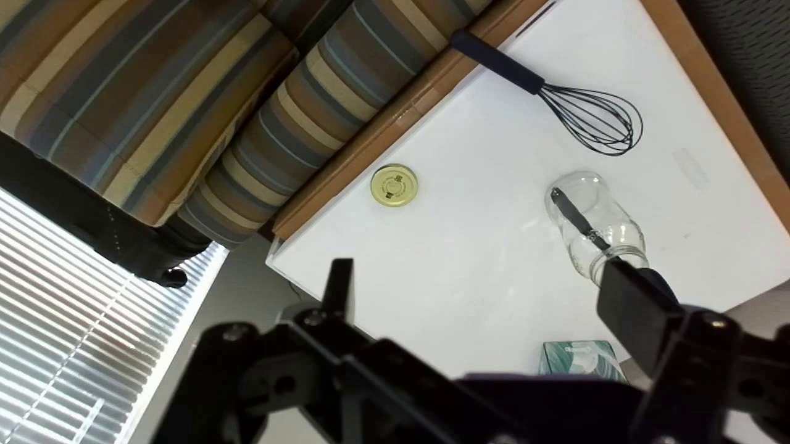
To set a cup down as far from the whisk as possible, which side of the image should it go on, left or right?
left
Imagine arms parked at each side of the frame. Which arm, left or right, would need to stretch more to reach the whisk?
left
